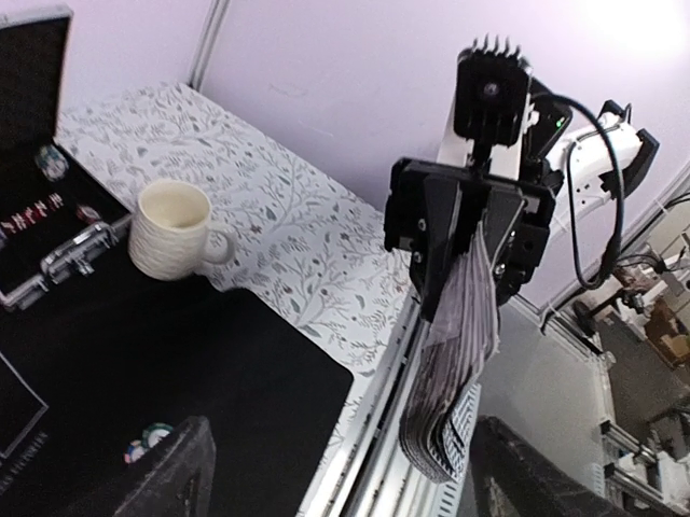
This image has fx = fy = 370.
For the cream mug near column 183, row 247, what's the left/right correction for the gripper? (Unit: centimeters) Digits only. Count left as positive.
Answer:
17.7
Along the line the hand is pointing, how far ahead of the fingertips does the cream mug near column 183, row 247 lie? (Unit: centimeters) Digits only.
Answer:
28.7
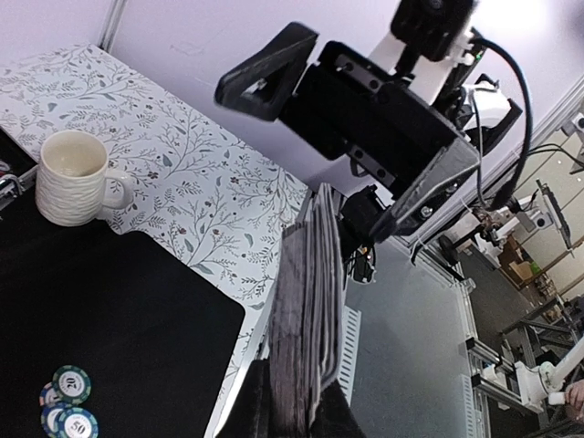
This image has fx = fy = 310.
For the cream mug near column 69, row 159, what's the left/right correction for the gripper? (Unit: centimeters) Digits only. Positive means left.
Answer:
29.4
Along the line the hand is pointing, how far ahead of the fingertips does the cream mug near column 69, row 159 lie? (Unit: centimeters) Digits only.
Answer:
27.5
